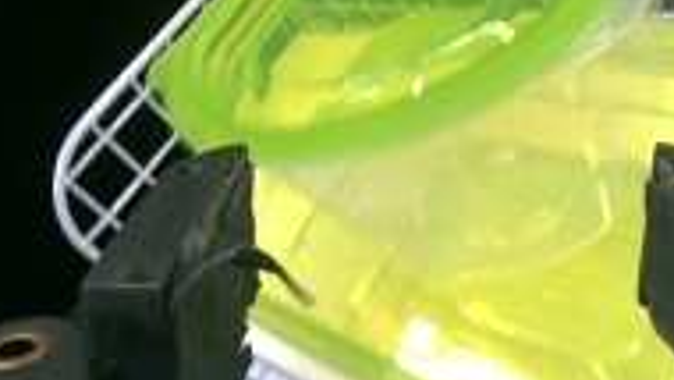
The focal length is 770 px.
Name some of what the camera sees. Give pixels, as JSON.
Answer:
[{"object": "green container", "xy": [626, 321]}]

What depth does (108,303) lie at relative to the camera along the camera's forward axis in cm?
7.5

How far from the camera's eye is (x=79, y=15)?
1.168m

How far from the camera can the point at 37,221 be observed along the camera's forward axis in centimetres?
120.6

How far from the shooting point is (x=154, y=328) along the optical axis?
0.075 meters

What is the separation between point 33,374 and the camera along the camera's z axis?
0.069 metres

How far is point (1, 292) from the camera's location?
1198 millimetres

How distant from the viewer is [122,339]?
0.076 metres
